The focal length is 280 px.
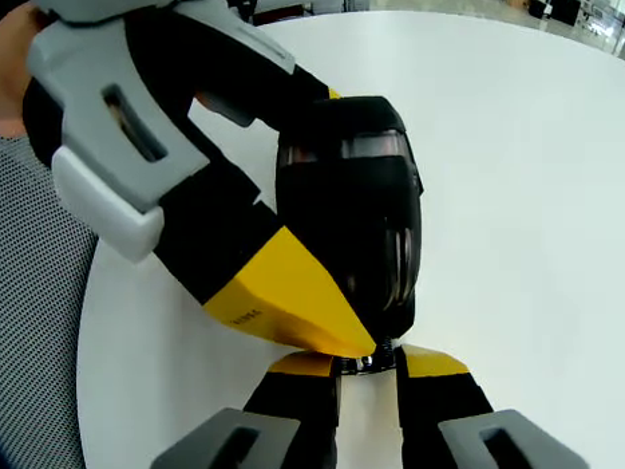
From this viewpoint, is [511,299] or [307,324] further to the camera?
[511,299]

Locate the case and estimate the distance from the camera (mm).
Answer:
(352, 213), 77 mm

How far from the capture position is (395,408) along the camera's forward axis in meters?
0.11

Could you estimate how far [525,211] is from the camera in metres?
0.14

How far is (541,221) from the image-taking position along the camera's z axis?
0.452 ft

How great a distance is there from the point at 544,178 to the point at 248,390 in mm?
232

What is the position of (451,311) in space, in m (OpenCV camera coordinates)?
(0.068, 0.040, 0.126)

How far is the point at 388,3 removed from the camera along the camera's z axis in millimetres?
2282

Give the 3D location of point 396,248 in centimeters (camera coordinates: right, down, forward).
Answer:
(2.4, 0.4, 7.7)

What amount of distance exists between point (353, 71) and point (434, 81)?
79 mm

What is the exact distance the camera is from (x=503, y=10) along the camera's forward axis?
2.14 meters

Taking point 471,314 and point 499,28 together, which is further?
point 499,28

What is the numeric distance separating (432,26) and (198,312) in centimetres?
43.5

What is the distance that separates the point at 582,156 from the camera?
0.15 m

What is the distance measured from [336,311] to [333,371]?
0.100 ft

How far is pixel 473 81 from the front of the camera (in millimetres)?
217

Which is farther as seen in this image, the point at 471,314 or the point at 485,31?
the point at 485,31

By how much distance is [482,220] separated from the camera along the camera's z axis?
147 millimetres
